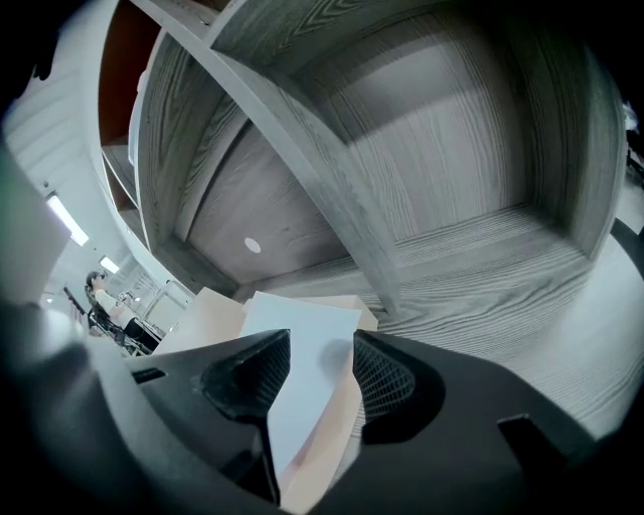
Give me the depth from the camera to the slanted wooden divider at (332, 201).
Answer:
8.7 cm
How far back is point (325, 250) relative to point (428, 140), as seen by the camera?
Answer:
17.8 cm
